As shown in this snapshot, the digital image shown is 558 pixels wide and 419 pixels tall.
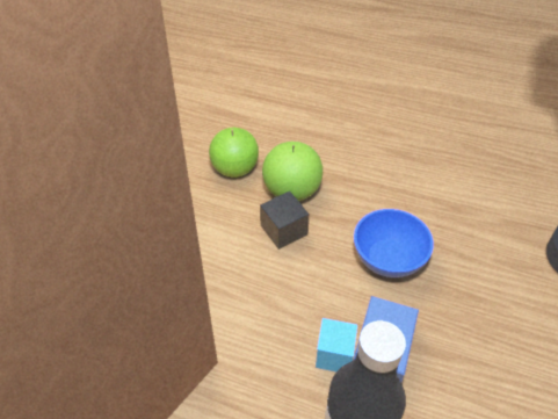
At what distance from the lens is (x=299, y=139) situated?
0.879 m

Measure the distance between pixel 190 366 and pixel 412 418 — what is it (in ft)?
0.738

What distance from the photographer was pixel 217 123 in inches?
35.42

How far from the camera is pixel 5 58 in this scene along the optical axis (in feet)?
0.864

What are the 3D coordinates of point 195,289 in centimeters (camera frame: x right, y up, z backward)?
(-7.2, -6.9, -53.6)

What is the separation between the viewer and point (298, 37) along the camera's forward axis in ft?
3.365

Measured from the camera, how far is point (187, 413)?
0.635 m

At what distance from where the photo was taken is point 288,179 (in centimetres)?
75.9

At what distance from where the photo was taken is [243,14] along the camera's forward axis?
1068 millimetres

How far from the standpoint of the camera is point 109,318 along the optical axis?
44.3 cm

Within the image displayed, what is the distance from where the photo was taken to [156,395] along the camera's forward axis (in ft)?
1.897

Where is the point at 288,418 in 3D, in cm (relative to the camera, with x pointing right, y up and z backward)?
(0.8, -20.8, -63.5)

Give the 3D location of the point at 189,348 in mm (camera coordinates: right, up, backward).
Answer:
(-85, -131, -589)
